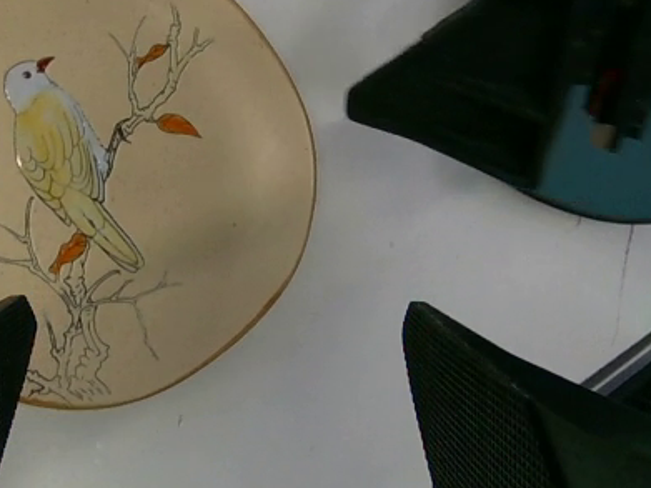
Input: Compute the distance along the gripper's forward axis from the finger tips to the teal plate @ x=643, y=170.
Output: 7.9 inches
Input: Left or right: which way must the jaws travel to line up with the teal plate @ x=643, y=170?
Output: Right
